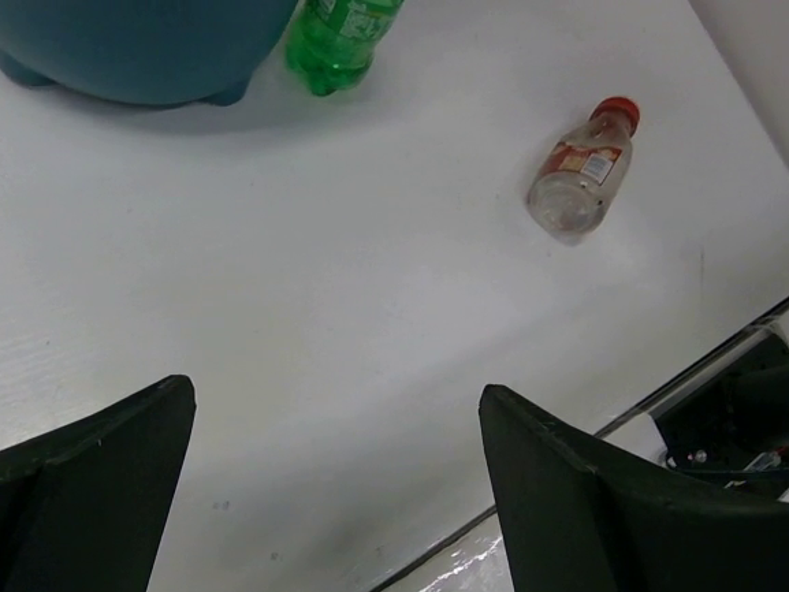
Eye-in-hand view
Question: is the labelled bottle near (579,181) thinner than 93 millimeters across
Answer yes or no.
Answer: yes

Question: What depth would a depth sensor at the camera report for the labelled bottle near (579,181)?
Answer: 394 millimeters

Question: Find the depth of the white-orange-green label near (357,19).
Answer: 321 millimeters

